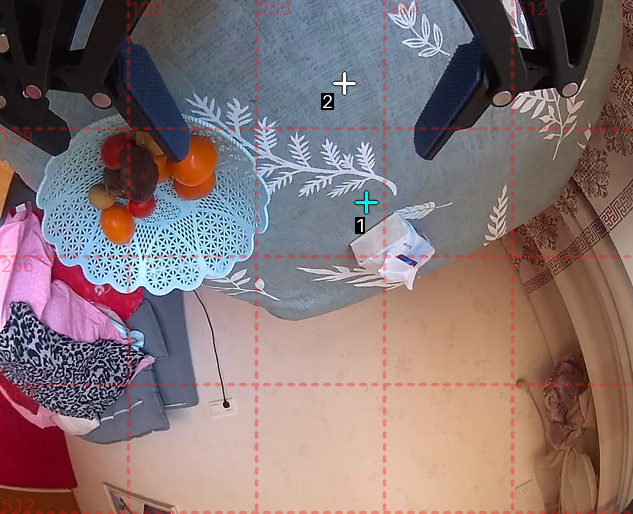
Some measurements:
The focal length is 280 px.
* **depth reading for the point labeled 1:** 35.8 cm
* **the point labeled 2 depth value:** 20.6 cm
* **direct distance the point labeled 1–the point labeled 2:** 17.5 cm
